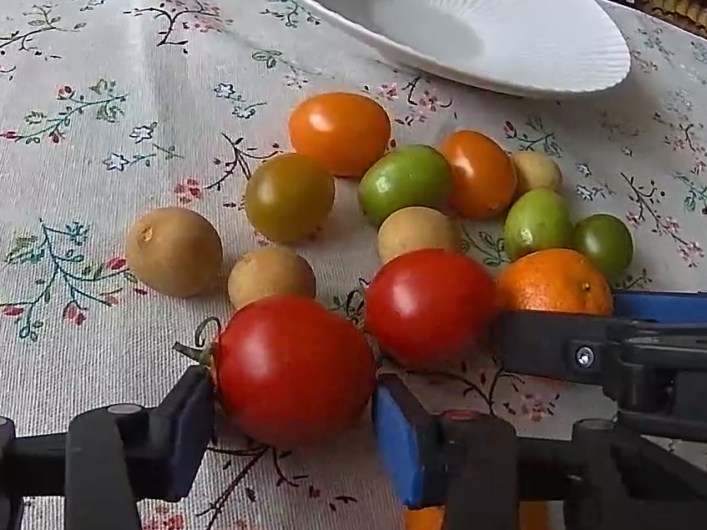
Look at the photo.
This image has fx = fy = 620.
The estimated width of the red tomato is 3.8 cm.
